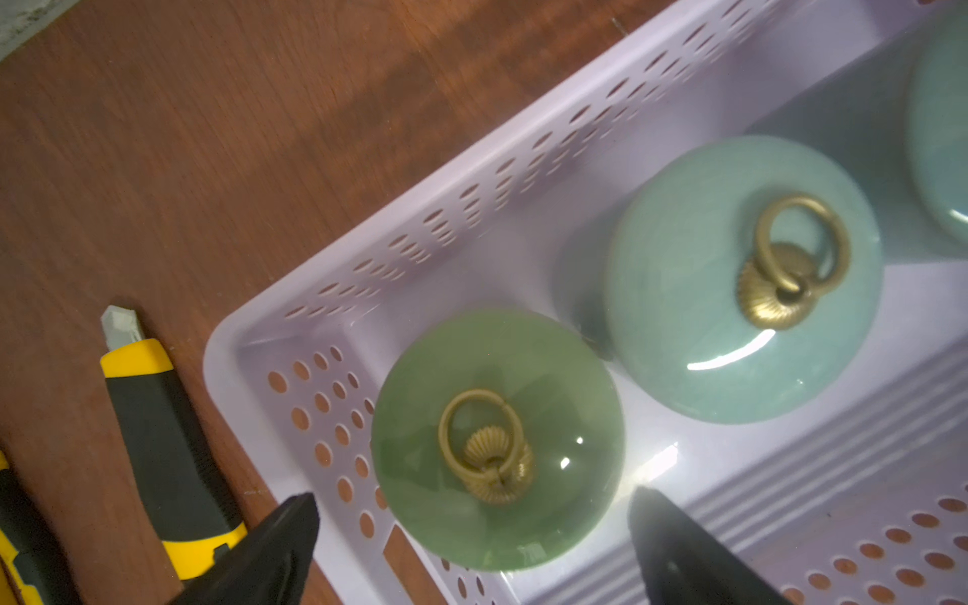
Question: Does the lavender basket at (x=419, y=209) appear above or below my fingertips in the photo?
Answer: Above

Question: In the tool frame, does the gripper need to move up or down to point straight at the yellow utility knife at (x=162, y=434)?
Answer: down

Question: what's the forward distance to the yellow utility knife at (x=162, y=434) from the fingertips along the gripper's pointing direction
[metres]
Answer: 0.074

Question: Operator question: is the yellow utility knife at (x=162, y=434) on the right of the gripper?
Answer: No

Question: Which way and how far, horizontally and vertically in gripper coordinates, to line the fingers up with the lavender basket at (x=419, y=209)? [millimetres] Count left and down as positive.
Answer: 19, -65

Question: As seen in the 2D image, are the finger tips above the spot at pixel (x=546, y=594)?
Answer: Yes

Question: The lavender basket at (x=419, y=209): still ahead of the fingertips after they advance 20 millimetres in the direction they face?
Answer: Yes

